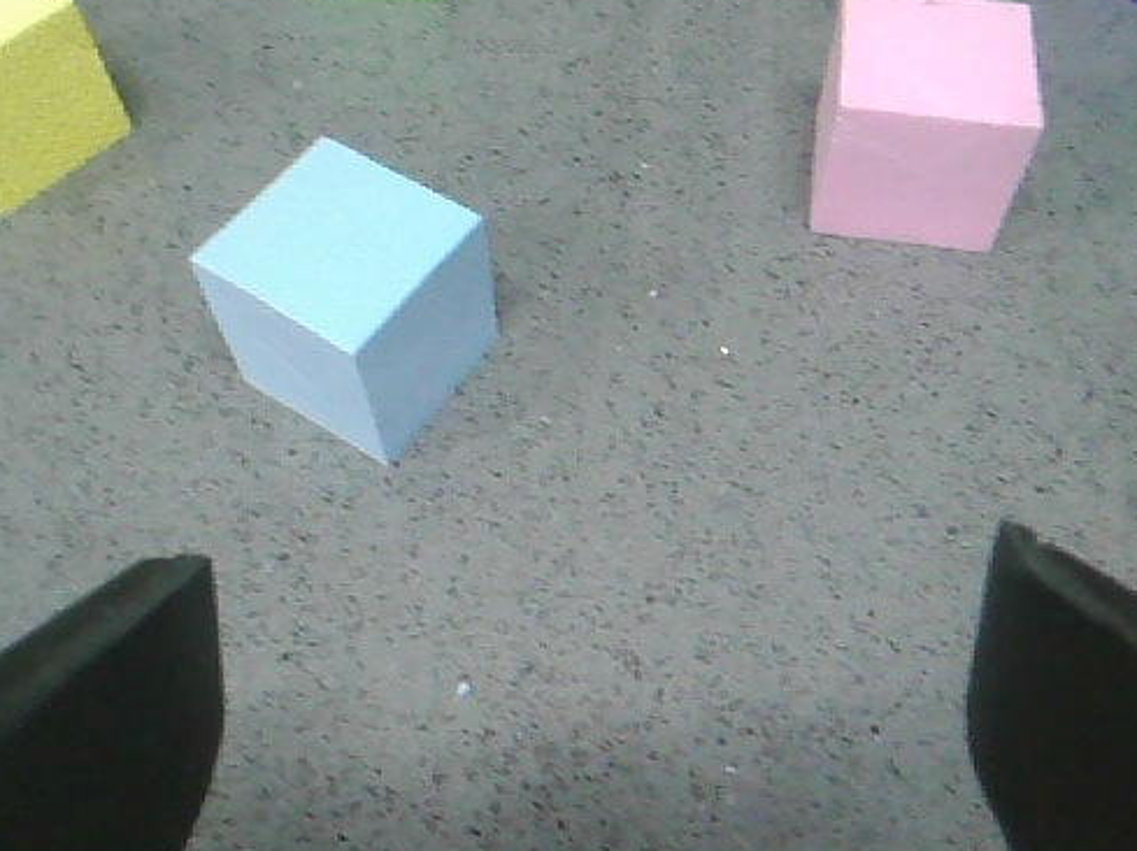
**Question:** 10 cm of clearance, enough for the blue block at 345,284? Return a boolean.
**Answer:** True

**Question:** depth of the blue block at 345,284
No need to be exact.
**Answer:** Its depth is about 32 cm.

